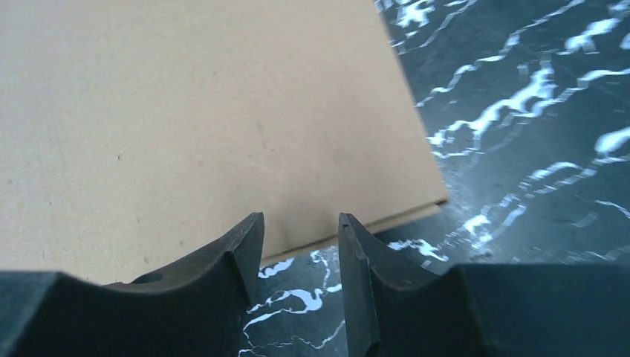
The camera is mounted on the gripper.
In the photo, the cardboard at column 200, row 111 is found to the left of the gripper.
The forward distance from the fingertips along the gripper's axis to the cardboard is 7.6 centimetres.
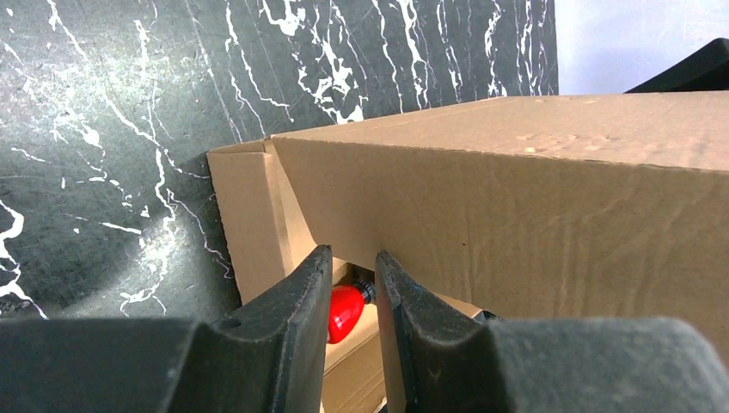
In the photo, the box at column 542, row 201 is found to the right of the gripper.
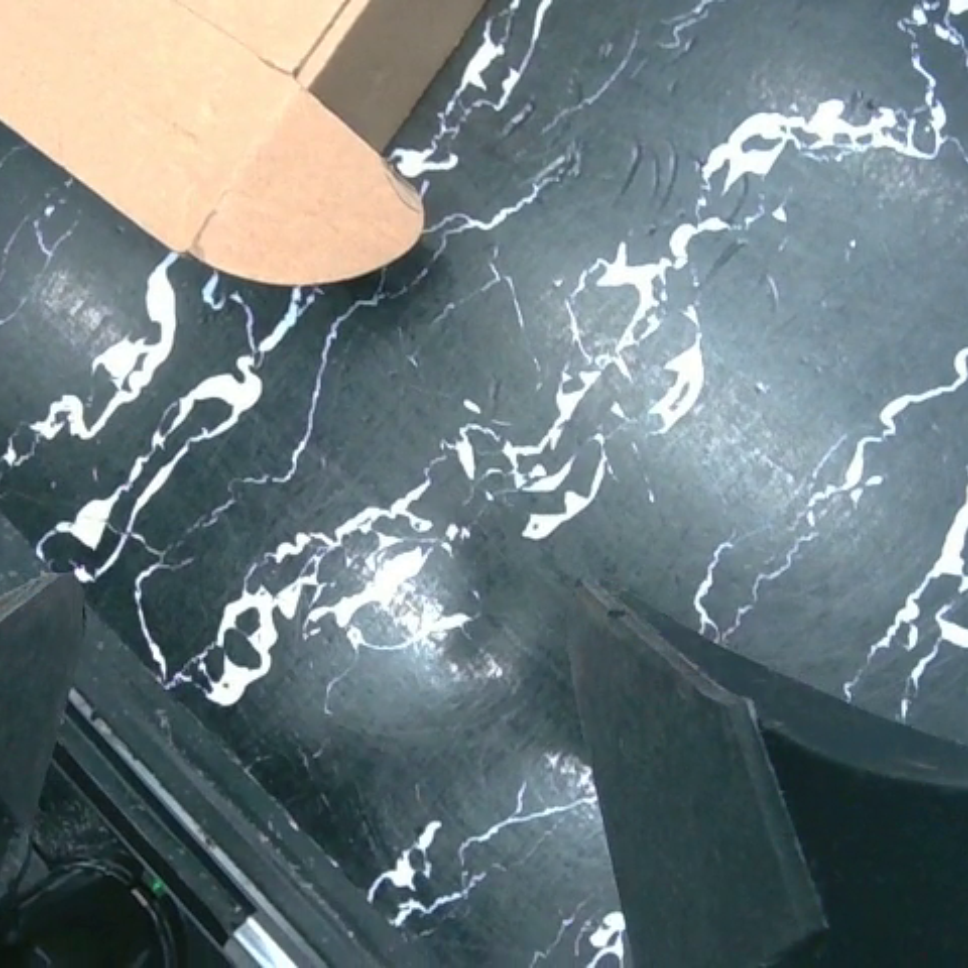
In the photo, the cardboard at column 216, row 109 is found to the left of the gripper.
